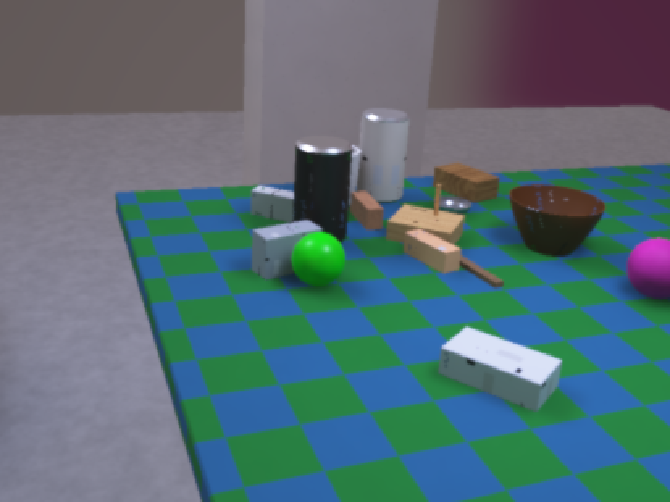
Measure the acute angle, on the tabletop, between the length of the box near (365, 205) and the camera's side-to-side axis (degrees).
73

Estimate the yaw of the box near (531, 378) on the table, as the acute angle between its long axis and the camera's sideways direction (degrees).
36

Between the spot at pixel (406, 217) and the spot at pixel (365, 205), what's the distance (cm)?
5

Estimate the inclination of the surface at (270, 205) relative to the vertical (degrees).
0

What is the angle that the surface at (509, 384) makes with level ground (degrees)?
90

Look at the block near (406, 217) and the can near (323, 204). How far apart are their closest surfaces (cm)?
5

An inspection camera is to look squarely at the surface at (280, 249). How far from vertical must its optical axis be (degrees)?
90

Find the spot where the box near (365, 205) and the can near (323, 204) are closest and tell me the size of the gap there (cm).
4

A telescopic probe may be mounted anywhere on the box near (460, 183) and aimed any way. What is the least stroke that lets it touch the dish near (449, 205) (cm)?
3

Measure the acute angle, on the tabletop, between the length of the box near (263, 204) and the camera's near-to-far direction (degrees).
69

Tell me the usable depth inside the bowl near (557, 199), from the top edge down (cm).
6

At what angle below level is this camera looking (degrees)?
23

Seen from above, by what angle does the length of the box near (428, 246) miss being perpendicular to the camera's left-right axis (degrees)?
38

